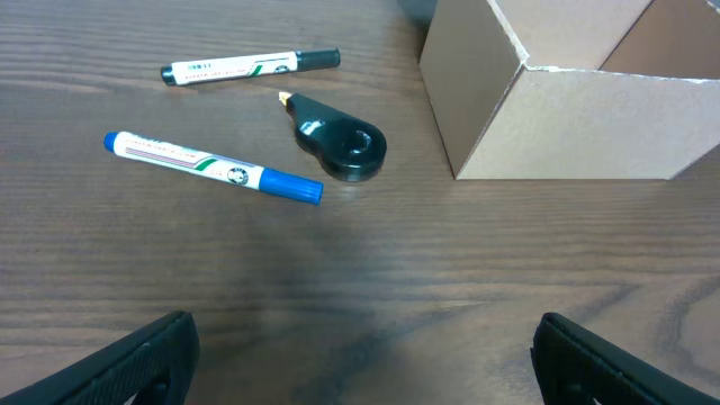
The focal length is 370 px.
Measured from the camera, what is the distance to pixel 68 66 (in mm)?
273

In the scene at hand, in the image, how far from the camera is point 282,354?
0.612 feet

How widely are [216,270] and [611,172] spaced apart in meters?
0.289

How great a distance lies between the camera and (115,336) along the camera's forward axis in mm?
180

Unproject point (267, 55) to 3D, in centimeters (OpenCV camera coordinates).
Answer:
(-7.6, -11.8, 29.0)

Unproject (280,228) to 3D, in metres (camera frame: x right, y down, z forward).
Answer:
(-0.050, 0.016, 0.225)

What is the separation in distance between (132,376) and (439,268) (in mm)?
182

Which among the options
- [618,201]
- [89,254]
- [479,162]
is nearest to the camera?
[89,254]

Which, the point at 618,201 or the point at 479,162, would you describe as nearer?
the point at 479,162

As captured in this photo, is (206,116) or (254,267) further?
(206,116)

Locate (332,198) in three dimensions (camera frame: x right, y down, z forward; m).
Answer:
(-0.020, -0.003, 0.243)

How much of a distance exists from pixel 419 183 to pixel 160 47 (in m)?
0.241

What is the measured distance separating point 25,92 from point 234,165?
168 millimetres

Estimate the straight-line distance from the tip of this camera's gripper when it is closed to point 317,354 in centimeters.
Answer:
10.6

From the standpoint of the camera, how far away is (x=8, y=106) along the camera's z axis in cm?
24.6

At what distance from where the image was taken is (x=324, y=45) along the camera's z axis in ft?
1.096

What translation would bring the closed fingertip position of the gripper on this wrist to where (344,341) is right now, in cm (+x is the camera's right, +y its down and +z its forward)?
(-0.8, 4.0, 9.9)

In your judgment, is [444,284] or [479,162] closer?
[444,284]

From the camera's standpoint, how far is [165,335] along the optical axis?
0.082 m

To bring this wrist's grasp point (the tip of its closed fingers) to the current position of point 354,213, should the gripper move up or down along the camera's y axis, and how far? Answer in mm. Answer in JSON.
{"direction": "up", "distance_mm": 27}

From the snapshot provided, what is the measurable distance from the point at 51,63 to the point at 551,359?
36.6 cm

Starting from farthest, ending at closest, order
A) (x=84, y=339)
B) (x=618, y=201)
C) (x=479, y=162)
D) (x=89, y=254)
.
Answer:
1. (x=618, y=201)
2. (x=479, y=162)
3. (x=89, y=254)
4. (x=84, y=339)

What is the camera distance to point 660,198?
288 mm

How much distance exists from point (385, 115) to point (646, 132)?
178mm

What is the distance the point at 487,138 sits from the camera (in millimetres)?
228

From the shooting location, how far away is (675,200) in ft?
0.949

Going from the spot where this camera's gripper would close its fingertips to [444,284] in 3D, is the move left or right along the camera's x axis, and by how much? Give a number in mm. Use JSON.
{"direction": "right", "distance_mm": 51}
